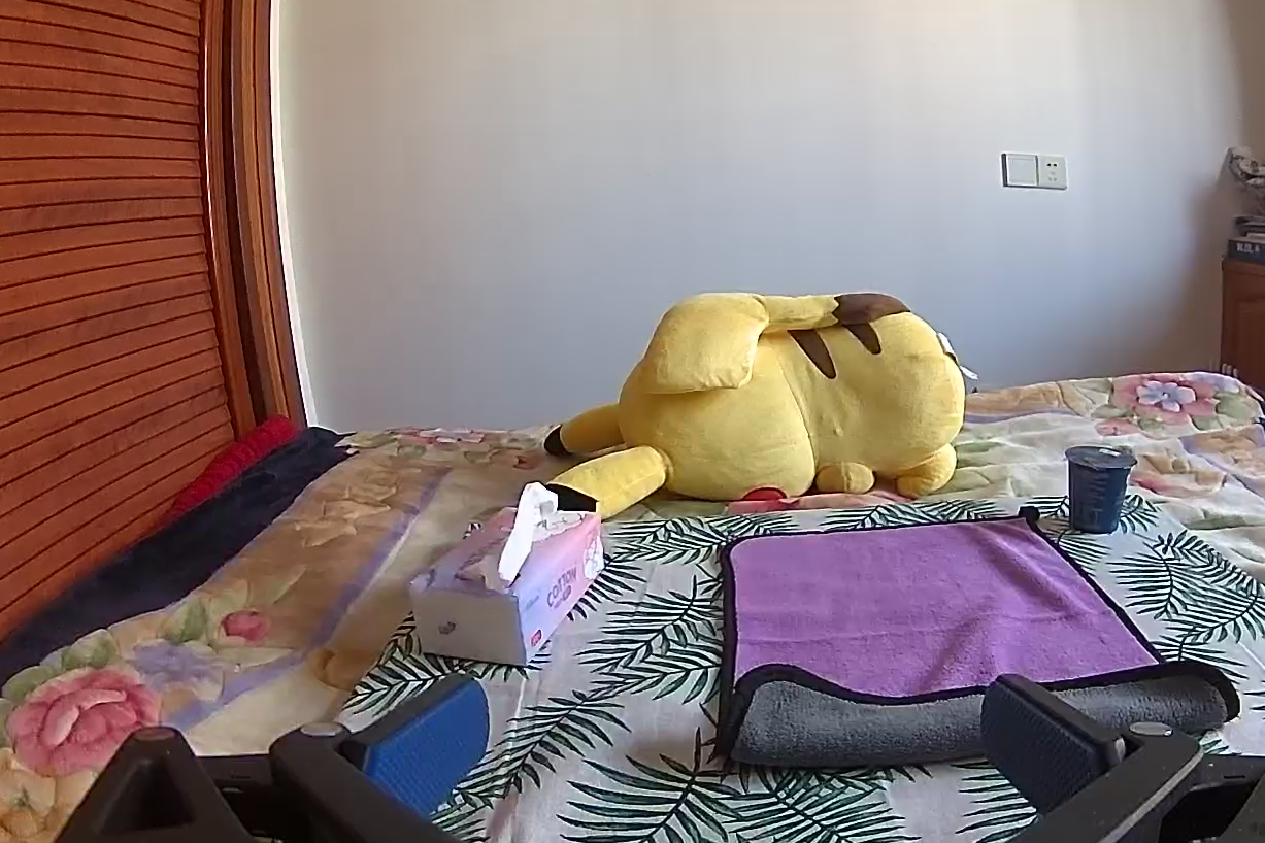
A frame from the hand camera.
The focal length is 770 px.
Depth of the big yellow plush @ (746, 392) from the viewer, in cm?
78.8
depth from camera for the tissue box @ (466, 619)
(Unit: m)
0.480
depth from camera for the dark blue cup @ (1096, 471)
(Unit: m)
0.624
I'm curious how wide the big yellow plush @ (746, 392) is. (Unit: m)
0.212
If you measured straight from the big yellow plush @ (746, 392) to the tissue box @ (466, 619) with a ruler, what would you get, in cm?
40.9
